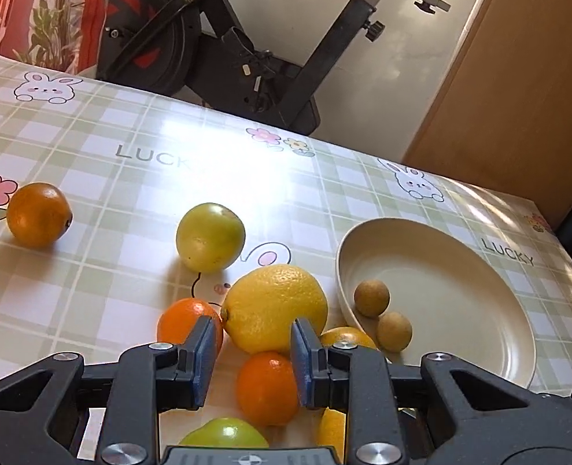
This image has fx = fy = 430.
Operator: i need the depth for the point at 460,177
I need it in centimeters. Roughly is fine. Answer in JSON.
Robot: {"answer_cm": 70}
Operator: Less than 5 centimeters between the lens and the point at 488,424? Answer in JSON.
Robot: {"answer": false}
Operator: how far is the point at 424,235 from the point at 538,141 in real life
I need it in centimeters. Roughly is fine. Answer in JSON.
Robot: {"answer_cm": 39}
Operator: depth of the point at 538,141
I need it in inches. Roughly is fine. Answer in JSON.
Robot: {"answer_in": 24}
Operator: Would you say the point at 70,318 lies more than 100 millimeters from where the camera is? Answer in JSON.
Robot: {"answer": true}
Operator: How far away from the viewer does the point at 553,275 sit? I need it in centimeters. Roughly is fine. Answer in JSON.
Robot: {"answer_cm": 47}
